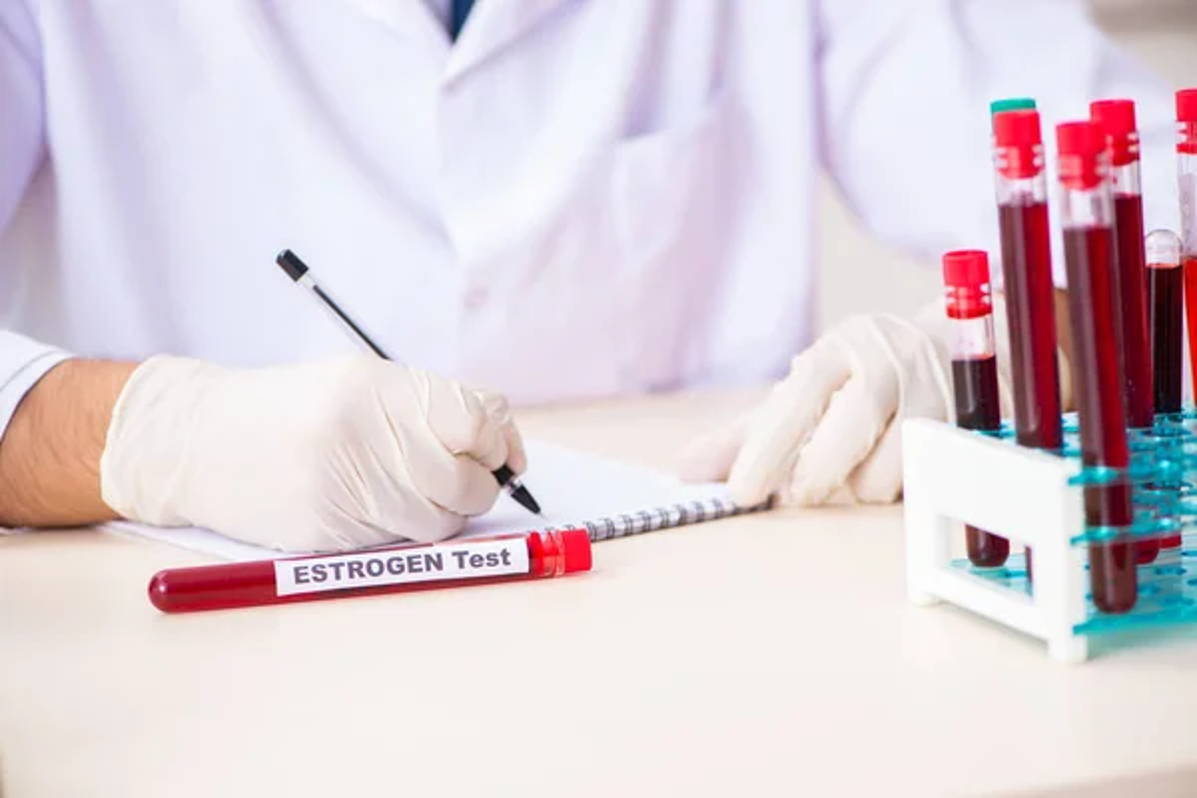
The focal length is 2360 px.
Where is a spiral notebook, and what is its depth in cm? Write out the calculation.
Pixel: (559, 499)
Opposite edges: (110, 529), (769, 505)
Size in pixels = sqrt((769 - 110)**2 + (529 - 505)**2) = 659 px
Real size ~ 25.3 cm
Depth = focal length * real size / size in pixels = 2360 * 25.3 / 659 = 90.6 cm
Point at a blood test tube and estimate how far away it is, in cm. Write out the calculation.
Pixel: (1096, 350)
Opposite edges: (1080, 122), (1116, 609)
Size in pixels = sqrt((1116 - 1080)**2 + (609 - 122)**2) = 488 px
Real size ~ 14.5 cm
Depth = focal length * real size / size in pixels = 2360 * 14.5 / 488 = 70.1 cm
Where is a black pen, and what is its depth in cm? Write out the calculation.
Pixel: (368, 344)
Opposite edges: (280, 254), (539, 513)
Size in pixels = sqrt((539 - 280)**2 + (513 - 254)**2) = 366 px
Real size ~ 13.8 cm
Depth = focal length * real size / size in pixels = 2360 * 13.8 / 366 = 89.0 cm
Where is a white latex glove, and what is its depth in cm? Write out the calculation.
Pixel: (304, 451)
Opposite edges: (108, 447), (523, 455)
Size in pixels = sqrt((523 - 108)**2 + (455 - 447)**2) = 415 px
Real size ~ 15.1 cm
Depth = focal length * real size / size in pixels = 2360 * 15.1 / 415 = 85.9 cm
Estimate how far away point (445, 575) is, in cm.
80.6
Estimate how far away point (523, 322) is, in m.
1.197
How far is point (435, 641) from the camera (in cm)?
75.8
